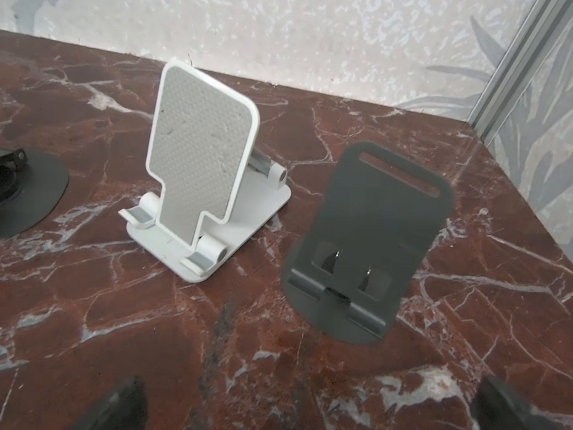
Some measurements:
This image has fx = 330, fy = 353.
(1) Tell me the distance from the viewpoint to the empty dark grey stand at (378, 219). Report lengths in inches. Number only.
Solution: 6.7
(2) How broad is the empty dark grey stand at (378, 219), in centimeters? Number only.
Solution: 5.8
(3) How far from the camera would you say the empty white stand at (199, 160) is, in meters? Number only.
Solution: 0.186
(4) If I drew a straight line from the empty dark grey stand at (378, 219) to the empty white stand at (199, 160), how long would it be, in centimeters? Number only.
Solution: 10.2
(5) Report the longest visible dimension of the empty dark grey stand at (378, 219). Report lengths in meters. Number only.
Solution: 0.110
